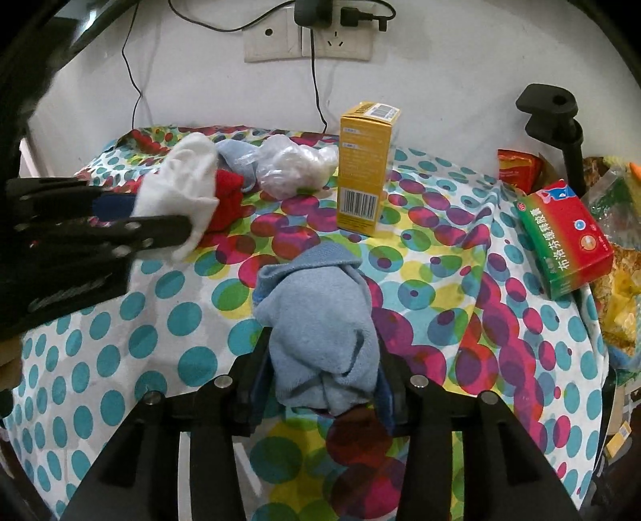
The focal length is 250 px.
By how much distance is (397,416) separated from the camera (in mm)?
64

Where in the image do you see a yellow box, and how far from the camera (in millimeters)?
[365,168], 139 millimeters

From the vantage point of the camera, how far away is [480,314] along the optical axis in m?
0.14

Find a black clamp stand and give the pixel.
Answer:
(553, 120)

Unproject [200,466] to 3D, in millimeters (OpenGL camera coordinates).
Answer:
(-29, -48, -41)

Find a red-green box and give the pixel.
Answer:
[565, 237]

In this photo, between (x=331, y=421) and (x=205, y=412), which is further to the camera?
(x=331, y=421)

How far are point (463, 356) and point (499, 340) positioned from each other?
3.2 centimetres

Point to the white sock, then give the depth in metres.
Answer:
(184, 184), 0.119 metres

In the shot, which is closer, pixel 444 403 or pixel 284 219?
pixel 444 403

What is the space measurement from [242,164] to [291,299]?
0.14 m

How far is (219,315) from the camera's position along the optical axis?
138 millimetres

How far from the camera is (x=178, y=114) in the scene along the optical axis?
1.059 ft

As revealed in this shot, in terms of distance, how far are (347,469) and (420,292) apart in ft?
0.36

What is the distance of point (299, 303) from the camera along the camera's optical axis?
0.10 meters

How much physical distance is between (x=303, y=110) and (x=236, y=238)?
0.23 metres

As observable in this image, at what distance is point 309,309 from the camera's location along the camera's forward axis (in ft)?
0.30

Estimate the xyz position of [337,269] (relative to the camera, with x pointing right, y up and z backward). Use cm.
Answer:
(0.8, 0.1, -11.3)

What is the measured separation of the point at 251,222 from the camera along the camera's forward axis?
0.623ft

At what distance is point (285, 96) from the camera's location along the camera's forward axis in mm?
275
